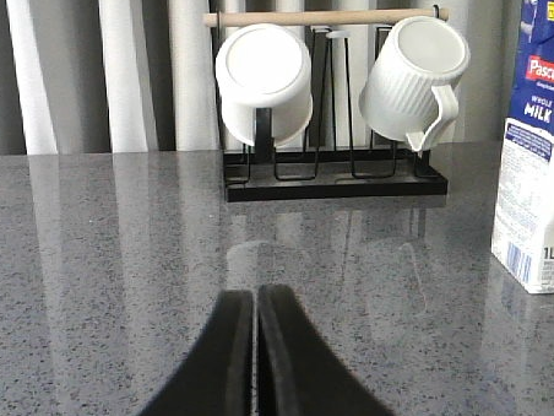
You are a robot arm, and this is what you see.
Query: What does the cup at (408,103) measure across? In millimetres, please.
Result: Roughly 84 mm.
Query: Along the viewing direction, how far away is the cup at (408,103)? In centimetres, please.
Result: Roughly 54.7 cm.
